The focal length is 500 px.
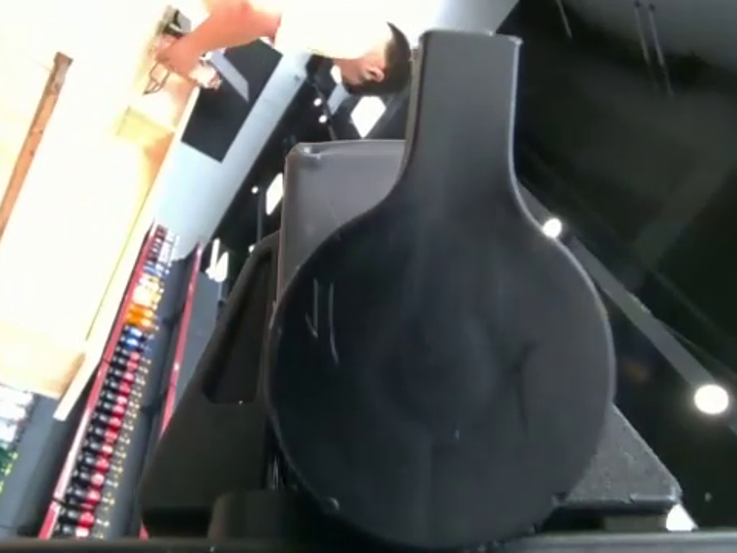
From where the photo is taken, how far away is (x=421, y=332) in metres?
0.061

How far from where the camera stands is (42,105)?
539 mm

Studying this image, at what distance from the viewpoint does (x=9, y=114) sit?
1.754ft

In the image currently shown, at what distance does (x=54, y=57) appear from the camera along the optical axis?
1.702ft

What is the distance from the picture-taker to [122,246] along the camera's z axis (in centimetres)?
101.5

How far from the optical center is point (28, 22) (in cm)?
50.0

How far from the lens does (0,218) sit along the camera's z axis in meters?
0.586

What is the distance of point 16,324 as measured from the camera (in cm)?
67.3

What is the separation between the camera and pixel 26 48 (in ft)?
1.666
